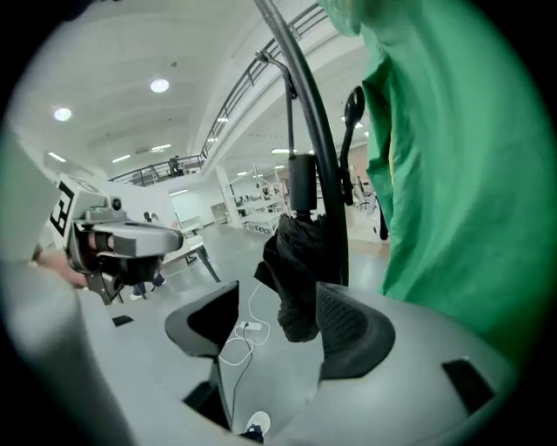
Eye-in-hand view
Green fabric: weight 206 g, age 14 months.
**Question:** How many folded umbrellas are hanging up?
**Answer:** Just one.

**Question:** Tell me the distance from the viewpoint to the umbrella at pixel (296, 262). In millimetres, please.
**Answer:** 126 mm.

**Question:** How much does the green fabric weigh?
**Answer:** The green fabric weighs 206 g.

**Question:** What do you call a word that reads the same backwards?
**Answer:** A word that reads the same backwards is called a palindrome.

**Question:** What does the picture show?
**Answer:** A fisheye view of a large white indoor space, with a gripper's dark fingers near a folded black umbrella hanging by a dark curved pole, green fabric on the right and another gripper-like device on the left.

